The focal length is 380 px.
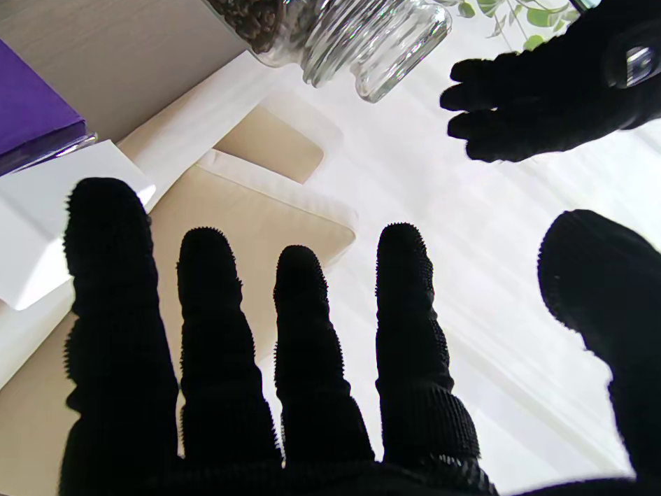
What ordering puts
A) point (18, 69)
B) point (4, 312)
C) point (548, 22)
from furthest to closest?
1. point (548, 22)
2. point (4, 312)
3. point (18, 69)

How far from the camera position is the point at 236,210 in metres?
0.46

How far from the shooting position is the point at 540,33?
30.73 inches

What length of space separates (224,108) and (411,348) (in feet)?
1.52

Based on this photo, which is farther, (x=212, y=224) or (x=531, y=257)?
(x=531, y=257)

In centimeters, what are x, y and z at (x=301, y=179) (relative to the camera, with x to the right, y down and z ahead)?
(-3.8, -9.0, 50.0)

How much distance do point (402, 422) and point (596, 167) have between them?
0.79 metres

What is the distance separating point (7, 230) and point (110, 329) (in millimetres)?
96

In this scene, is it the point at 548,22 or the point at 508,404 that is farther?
the point at 548,22

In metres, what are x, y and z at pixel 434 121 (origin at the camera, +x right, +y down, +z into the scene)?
(0.160, -0.197, 0.607)

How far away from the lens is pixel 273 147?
0.50 meters

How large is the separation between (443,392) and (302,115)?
487 mm

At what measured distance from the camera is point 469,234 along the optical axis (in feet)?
1.88

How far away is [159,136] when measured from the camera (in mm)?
439

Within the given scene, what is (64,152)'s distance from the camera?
146 mm

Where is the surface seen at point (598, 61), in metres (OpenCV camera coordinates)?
(0.148, -0.104, 0.223)

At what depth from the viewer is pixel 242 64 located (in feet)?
1.69

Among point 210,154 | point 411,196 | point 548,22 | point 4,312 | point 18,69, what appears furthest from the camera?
point 548,22

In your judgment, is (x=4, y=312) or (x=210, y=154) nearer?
(x=4, y=312)

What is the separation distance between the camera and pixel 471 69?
0.27 metres

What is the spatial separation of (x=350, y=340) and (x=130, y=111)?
0.36m

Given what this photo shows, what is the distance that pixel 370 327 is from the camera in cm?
47.5

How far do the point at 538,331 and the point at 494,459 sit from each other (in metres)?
0.19
